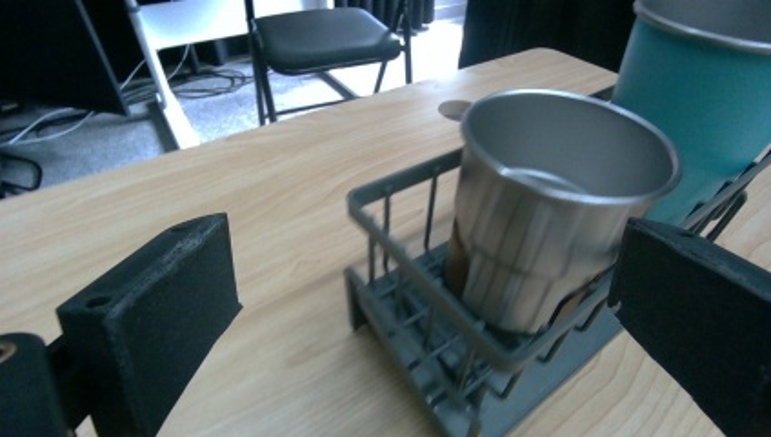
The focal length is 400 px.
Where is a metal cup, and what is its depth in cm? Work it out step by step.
Position in the image: (568, 166)
Endpoints: (467, 275), (606, 104)
Apparent size = sqrt((606 - 467)^2 + (275 - 104)^2) = 220 px
Actual size: about 9.4 cm
Depth = focal length * actual size / apparent size = 400 * 9.4 / 220 = 17.1 cm
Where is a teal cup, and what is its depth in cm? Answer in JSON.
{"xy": [695, 73], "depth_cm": 16.1}
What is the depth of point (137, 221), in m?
0.30
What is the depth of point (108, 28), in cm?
157.0
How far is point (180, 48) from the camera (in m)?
1.75
